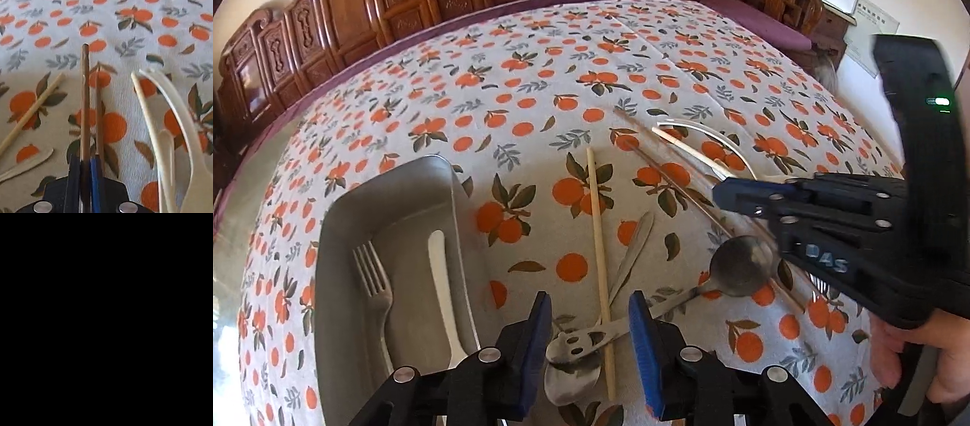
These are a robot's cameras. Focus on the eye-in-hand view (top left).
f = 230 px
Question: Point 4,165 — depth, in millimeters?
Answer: From where the picture was taken, point 4,165 is about 169 mm away.

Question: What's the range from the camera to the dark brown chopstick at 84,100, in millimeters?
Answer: The z-distance from the camera to the dark brown chopstick at 84,100 is 155 mm.

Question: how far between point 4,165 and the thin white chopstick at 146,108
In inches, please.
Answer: The 3D distance between point 4,165 and the thin white chopstick at 146,108 comes to 4.8 in.

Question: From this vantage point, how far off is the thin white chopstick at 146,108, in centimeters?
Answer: The thin white chopstick at 146,108 is at a depth of 17.9 cm.

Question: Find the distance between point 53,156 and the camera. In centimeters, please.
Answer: The range from the camera to point 53,156 is 17.0 cm.

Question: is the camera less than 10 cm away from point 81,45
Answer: no

